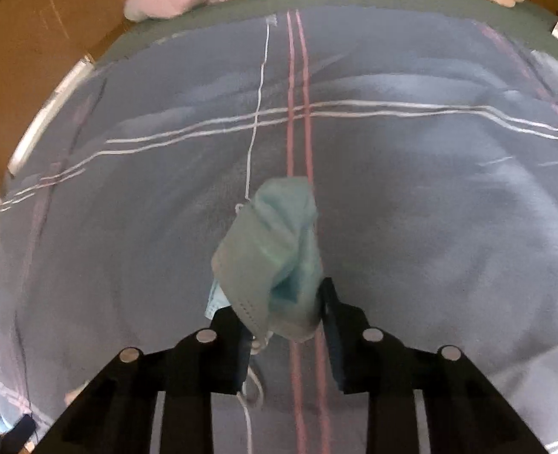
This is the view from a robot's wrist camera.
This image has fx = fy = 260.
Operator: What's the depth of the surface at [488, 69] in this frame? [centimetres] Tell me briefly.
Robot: Somewhere near 19.3 centimeters.
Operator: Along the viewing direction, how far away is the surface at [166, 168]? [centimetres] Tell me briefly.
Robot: Around 20.9 centimeters.
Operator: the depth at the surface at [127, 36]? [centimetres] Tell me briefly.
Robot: Roughly 45.8 centimeters.
